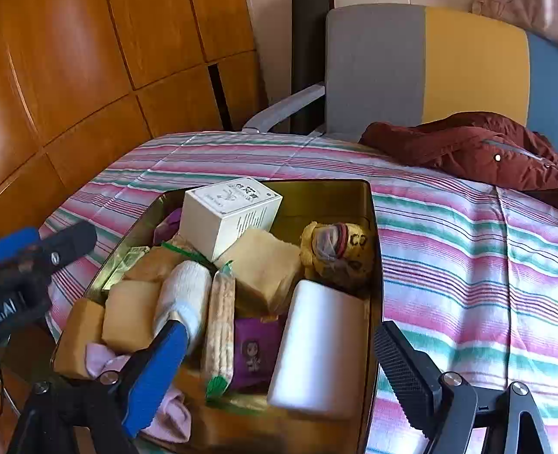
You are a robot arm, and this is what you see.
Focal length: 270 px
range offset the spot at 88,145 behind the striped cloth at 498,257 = 463 mm
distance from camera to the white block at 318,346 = 163 mm
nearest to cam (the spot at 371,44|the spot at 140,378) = The spot at 140,378
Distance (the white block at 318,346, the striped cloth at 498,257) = 236 mm
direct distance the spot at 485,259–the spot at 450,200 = 107 mm
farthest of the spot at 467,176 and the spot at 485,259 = The spot at 467,176
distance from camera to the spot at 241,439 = 151 mm
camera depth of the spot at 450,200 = 309 mm
